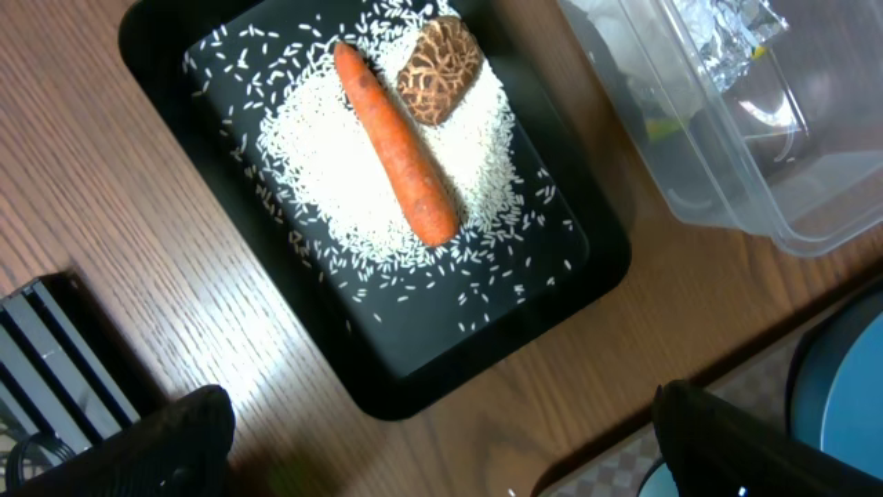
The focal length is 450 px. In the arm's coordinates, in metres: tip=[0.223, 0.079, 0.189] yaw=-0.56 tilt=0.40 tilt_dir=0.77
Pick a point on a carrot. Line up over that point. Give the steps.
Carrot: pixel (398, 145)
Going straight down, the gripper lands at: (413, 281)
Offset right in the picture ≈ -0.009 m
Offset up in the picture ≈ 0.083 m
Picture right, in the arm's axes = (cos(yaw), sin(yaw)) = (cos(-0.56), sin(-0.56)) = (0.847, -0.531)
Picture up, in the arm's axes = (-sin(yaw), cos(yaw)) = (0.531, 0.847)
Move = offset right × picture right + offset up × picture up = -0.009 × (0.847, -0.531) + 0.083 × (0.531, 0.847) = (0.036, 0.075) m
Target = tip + move = (0.223, 0.079) + (0.036, 0.075) = (0.259, 0.154) m
Distance to move = √(0.036² + 0.075²) = 0.083 m
Lined up already (within 0.02 m)? 0.083 ≥ 0.02, so no
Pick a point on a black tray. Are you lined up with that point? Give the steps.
Black tray: pixel (413, 362)
Going straight down, the gripper lands at: (413, 281)
Offset right in the picture ≈ 0.000 m
Offset up in the picture ≈ -0.055 m
Picture right, in the arm's axes = (cos(yaw), sin(yaw)) = (cos(-0.56), sin(-0.56)) = (0.847, -0.531)
Picture up, in the arm's axes = (-sin(yaw), cos(yaw)) = (0.531, 0.847)
Move = offset right × picture right + offset up × picture up = 0.000 × (0.847, -0.531) + (-0.055) × (0.531, 0.847) = (-0.029, -0.047) m
Target = tip + move = (0.223, 0.079) + (-0.029, -0.047) = (0.194, 0.032) m
Distance to move = √((-0.029)² + (-0.047)²) = 0.055 m
Lined up (within 0.02 m)? 0.055 ≥ 0.02, so no
